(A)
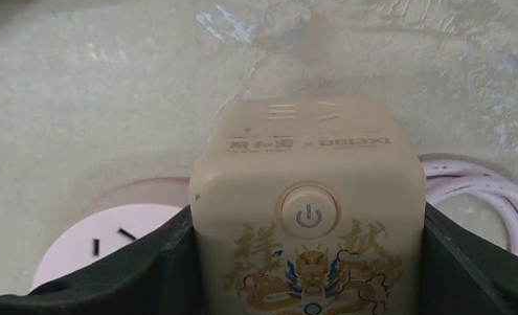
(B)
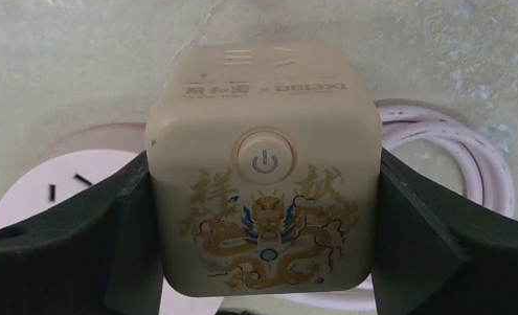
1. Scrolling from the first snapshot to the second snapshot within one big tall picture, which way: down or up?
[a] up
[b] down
[b] down
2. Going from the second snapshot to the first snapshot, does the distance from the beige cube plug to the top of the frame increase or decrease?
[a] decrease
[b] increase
[b] increase
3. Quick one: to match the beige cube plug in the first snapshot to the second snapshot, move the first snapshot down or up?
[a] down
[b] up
[b] up
